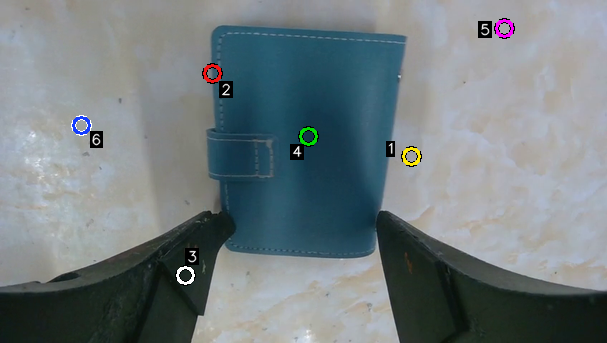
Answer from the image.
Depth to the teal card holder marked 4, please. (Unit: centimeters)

13.2 centimeters.

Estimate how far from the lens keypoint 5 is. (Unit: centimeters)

15.9 centimeters.

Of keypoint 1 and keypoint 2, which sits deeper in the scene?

Keypoint 1.

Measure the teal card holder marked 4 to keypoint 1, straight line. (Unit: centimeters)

6.9 centimeters.

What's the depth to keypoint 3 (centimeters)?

10.6 centimeters.

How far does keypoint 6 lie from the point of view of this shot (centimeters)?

13.2 centimeters.

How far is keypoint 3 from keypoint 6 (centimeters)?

8.3 centimeters.

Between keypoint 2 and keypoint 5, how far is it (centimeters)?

14.9 centimeters.

